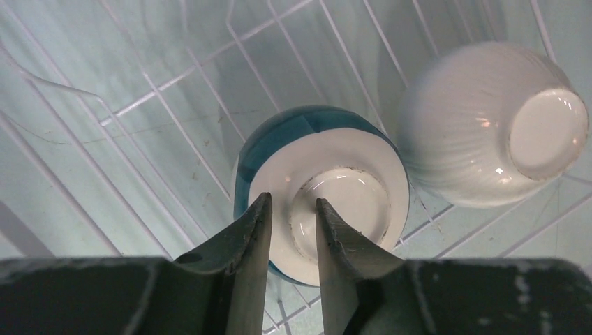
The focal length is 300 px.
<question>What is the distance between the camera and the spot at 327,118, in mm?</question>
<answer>161 millimetres.</answer>
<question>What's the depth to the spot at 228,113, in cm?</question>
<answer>22.1 centimetres.</answer>
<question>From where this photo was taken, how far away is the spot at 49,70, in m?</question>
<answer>0.196 metres.</answer>
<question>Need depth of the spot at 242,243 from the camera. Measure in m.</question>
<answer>0.087 metres.</answer>
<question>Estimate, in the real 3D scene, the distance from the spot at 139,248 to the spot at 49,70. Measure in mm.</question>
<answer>137 millimetres.</answer>
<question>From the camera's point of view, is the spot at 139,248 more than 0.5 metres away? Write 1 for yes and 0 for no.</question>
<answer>0</answer>
